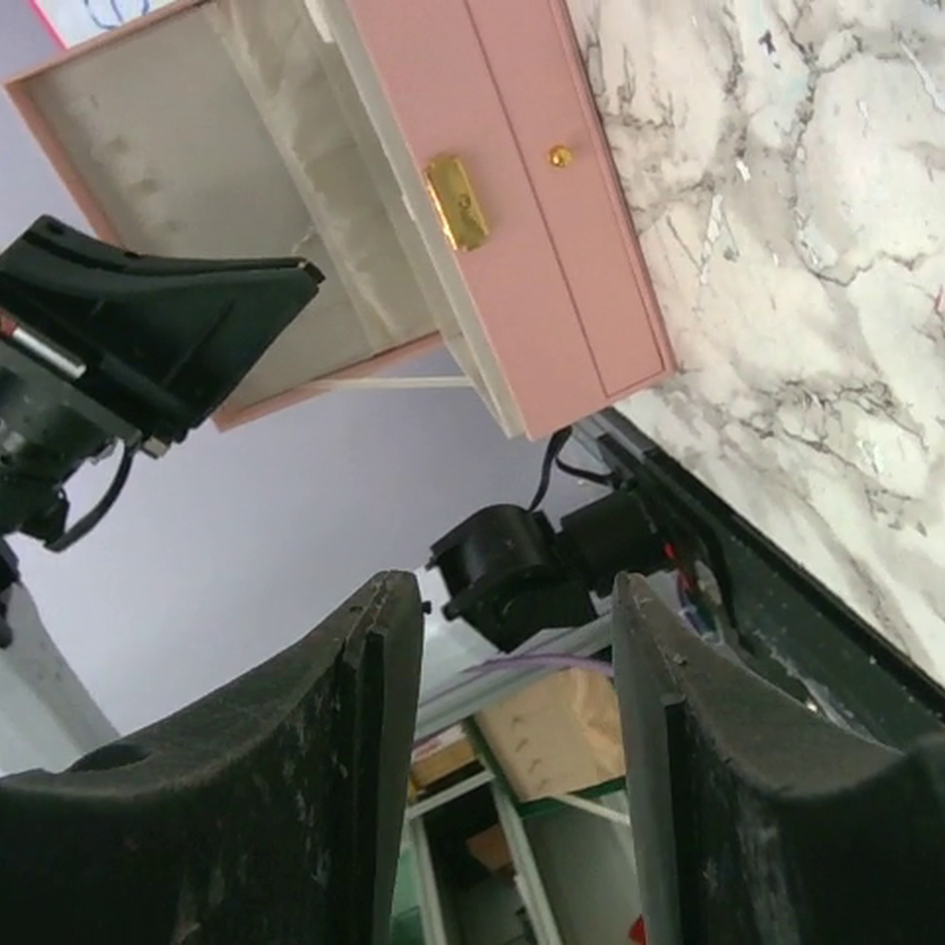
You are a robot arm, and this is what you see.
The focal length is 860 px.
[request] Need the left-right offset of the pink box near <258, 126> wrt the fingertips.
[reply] left: 159 mm
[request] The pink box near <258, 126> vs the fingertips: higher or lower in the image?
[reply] higher
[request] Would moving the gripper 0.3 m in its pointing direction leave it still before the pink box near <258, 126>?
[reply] yes
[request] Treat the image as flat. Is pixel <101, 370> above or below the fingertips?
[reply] above
